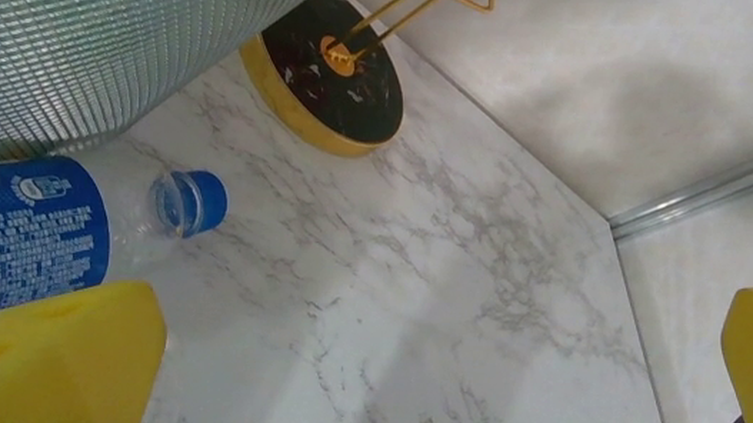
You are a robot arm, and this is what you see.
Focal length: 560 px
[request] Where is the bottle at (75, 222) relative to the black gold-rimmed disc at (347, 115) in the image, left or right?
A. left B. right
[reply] A
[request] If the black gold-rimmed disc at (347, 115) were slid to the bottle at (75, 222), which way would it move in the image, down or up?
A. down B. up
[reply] A
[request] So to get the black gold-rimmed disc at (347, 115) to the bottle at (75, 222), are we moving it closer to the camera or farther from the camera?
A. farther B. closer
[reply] B
